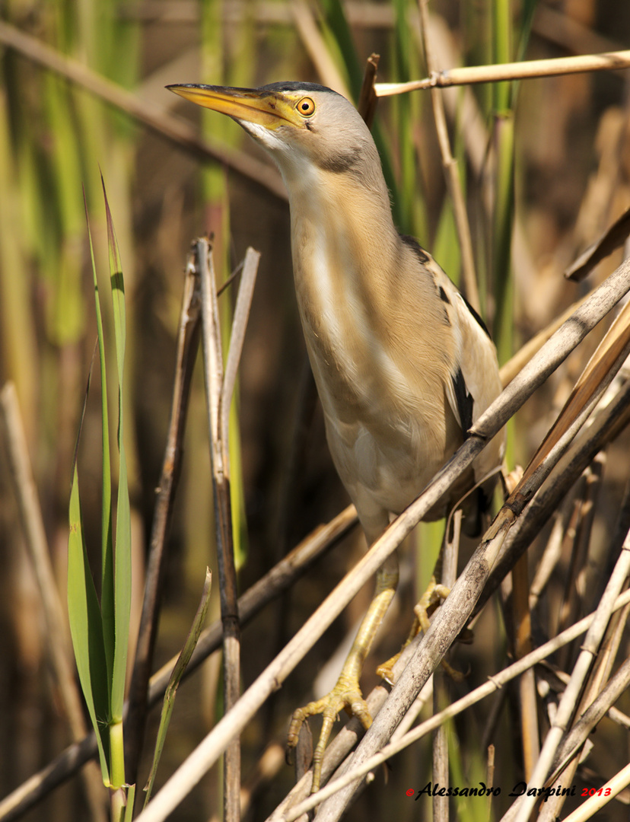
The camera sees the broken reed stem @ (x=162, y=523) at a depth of 19 in.
